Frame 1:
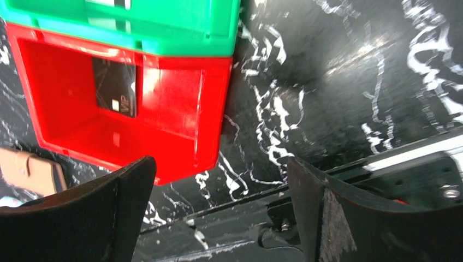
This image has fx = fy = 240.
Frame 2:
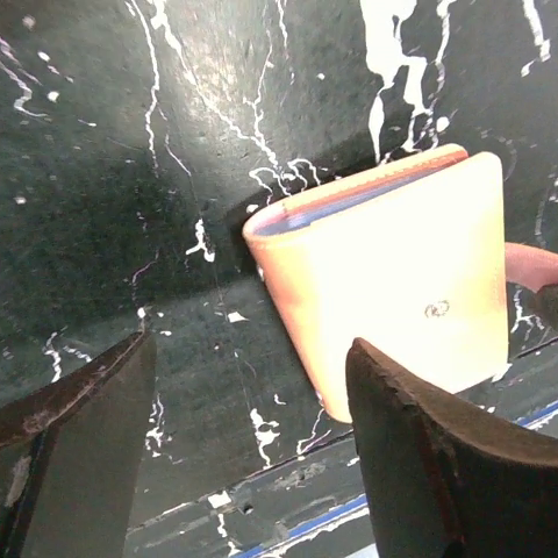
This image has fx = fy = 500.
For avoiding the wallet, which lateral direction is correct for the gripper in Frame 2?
left

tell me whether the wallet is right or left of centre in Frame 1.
left

